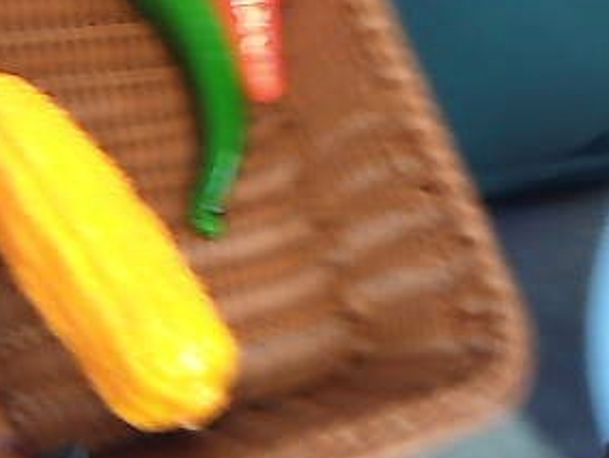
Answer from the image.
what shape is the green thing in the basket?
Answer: It's long, thin and curved, narrowing toward its lower end.
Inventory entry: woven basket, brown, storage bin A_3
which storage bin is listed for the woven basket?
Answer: Bin A_3
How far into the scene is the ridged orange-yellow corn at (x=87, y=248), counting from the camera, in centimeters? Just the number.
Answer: 29.8
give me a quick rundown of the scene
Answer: A brown woven basket fills most of the view, with a yellow ridged item, a slim green item and part of a red one in it. The background on the right has teal, dark grey and light blue areas. The image is a bit blurry.
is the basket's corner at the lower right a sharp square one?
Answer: No, that corner of the basket is rounded.
